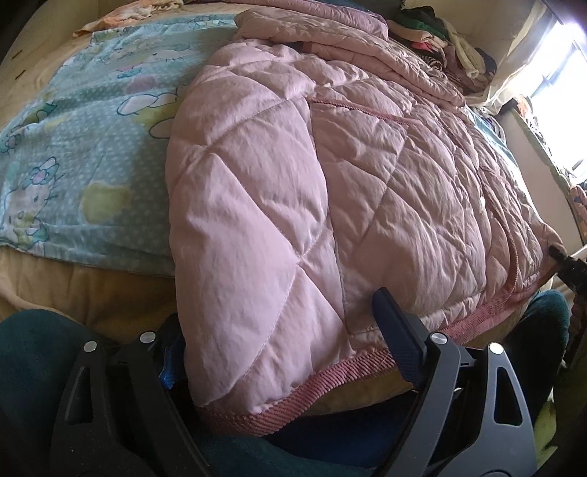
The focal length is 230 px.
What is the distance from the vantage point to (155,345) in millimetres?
64

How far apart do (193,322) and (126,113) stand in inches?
6.80

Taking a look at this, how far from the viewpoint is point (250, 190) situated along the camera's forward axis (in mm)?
90

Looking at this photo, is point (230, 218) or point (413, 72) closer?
point (230, 218)

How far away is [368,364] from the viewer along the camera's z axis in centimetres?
10.2

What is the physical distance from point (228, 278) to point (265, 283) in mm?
14

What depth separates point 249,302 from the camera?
0.07m

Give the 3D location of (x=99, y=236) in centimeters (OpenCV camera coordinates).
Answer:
(-10.6, 0.1, 8.9)

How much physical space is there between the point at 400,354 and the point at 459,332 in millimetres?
81

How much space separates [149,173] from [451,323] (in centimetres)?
21.8

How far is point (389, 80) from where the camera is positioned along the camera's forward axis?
0.27 m

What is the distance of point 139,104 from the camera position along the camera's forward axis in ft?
0.44

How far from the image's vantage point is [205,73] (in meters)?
0.14

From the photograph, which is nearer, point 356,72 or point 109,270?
point 109,270

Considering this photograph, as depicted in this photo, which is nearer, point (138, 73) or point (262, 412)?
point (262, 412)

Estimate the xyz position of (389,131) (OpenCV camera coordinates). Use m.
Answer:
(0.071, -0.077, 0.147)

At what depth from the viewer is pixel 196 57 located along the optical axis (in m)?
0.20
